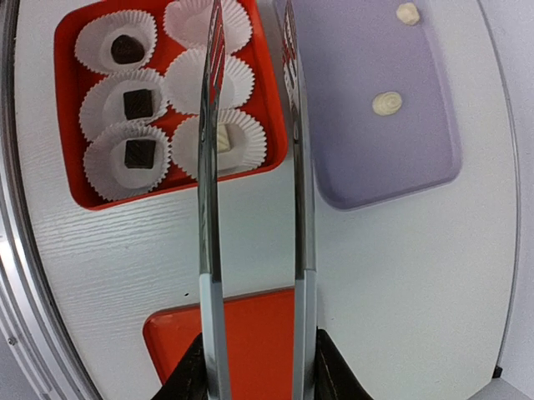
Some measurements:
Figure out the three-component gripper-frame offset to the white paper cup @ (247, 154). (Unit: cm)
Head 1.0 cm left, 0.8 cm up and 19.8 cm forward.
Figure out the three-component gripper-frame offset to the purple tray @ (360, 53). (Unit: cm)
Head 11.8 cm right, 11.2 cm up and 27.0 cm forward.
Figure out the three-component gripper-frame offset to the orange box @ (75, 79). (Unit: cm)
Head 18.3 cm left, 9.5 cm up and 20.0 cm forward.
